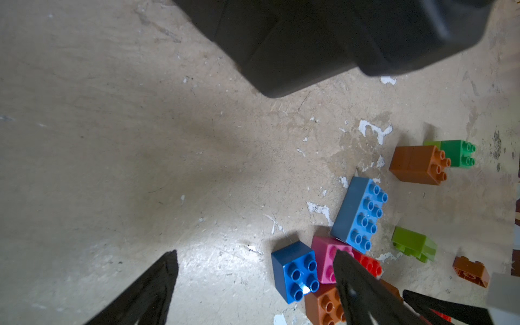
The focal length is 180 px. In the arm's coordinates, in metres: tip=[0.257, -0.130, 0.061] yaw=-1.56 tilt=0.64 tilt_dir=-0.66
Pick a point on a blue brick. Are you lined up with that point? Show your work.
Blue brick: pixel (295, 271)
Going straight down, the gripper lands at: (230, 229)
Gap right in the image ≈ 0.047 m
Gap up in the image ≈ -0.031 m
Image right, in the arm's axes = (cos(yaw), sin(yaw)) = (cos(-1.56), sin(-1.56)) = (0.011, -1.000)
Image up, in the arm's axes = (-sin(yaw), cos(yaw)) = (1.000, 0.011)
Move = gap right × image right + gap up × image up = 0.047 × (0.011, -1.000) + (-0.031) × (1.000, 0.011) = (-0.030, -0.047) m
New position = tip + move = (0.257, -0.130) + (-0.030, -0.047) = (0.227, -0.177) m
Distance to move = √((-0.030)² + (-0.047)²) = 0.056 m
Lined up (within 0.02 m)? 0.056 ≥ 0.02, so no
